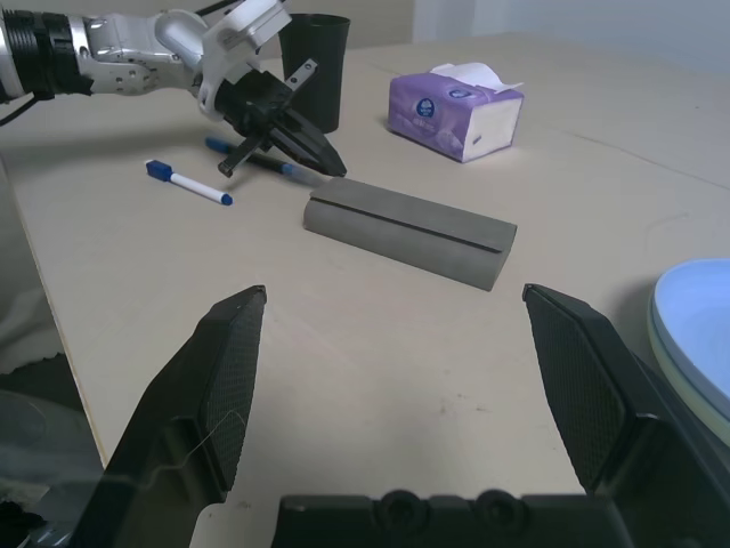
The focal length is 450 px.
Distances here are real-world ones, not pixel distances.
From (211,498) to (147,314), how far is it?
0.224 metres

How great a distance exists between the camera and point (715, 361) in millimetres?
266

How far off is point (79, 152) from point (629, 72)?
0.973 m

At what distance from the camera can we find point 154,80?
401 millimetres

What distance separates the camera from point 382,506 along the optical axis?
0.204 feet

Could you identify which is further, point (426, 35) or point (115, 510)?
point (426, 35)

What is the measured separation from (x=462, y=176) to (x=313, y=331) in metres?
0.270

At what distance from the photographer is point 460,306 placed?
30.9 cm

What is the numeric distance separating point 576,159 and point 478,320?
0.329 metres

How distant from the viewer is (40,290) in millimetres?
1139

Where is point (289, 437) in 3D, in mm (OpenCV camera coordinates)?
(-35, 83, 225)

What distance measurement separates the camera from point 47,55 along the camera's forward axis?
35.6cm

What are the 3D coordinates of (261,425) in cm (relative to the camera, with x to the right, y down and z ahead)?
(-4.9, 7.8, 22.9)

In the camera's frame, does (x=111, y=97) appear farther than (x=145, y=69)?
Yes

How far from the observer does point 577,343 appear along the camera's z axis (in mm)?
98

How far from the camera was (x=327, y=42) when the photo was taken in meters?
0.476

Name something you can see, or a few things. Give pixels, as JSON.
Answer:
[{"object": "black pen", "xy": [257, 159]}]

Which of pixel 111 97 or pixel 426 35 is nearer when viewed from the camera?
pixel 111 97
